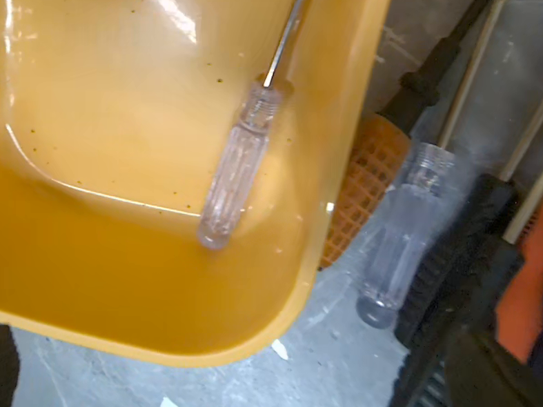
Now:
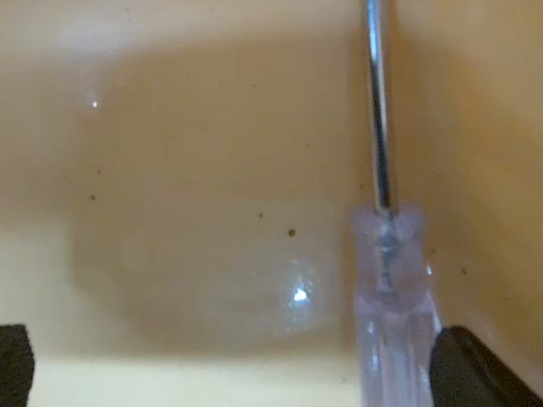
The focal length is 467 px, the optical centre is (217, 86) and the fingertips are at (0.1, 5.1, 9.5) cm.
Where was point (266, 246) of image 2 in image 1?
[205, 81]
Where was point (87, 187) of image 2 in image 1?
[132, 4]
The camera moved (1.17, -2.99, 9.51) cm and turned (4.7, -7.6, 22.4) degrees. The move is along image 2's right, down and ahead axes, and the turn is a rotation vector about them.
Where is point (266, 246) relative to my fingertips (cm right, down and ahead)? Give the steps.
Match in image 1: (205, 81)
Lens distortion: small, but non-square pixels can throw off triangulation
Depth by eye: about 11.6 cm
Right of the camera: about 1.2 cm
Down from the camera: about 3.7 cm
From the fingertips = (right, down, depth) - fingertips = (1.2, 3.7, 11.6) - (0.1, 5.1, 9.5) = (1.1, -1.4, 2.1) cm
Is that point where the fingertips would close? no
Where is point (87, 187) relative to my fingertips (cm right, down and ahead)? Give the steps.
Match in image 1: (132, 4)
Lens distortion: small, but non-square pixels can throw off triangulation
Depth by eye: about 11.4 cm
Right of the camera: about -3.2 cm
Down from the camera: about 2.3 cm
From the fingertips = (right, down, depth) - fingertips = (-3.2, 2.3, 11.4) - (0.1, 5.1, 9.5) = (-3.3, -2.8, 1.9) cm
Is that point where the fingertips would close? no
